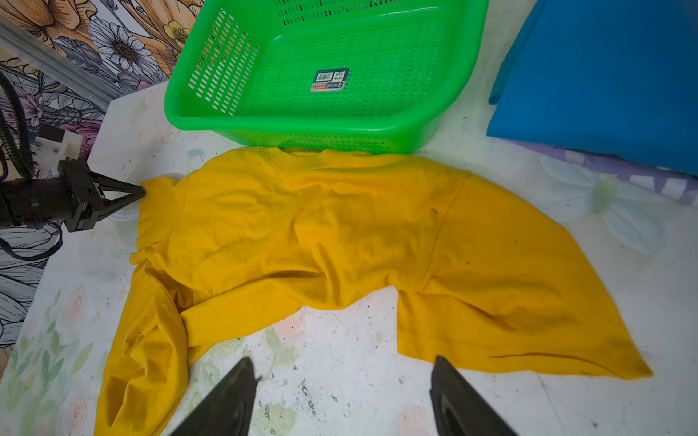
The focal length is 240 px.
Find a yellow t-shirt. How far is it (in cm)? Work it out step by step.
Location: (280, 230)
Edges: (127, 299), (577, 247)
Size in the image = sqrt((577 - 127)**2 + (299 - 247)**2) = 453 px
True size ~ 56.4 cm
Distance = focal length * true size / size in the image = 240 * 56.4 / 453 = 29.9 cm
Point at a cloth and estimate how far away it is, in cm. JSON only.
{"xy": [594, 88], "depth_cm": 18.3}
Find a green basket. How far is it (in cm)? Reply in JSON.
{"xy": [260, 47], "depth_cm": 41.0}
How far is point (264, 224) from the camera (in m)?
0.31
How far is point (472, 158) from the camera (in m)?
0.25
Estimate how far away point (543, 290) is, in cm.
20.0
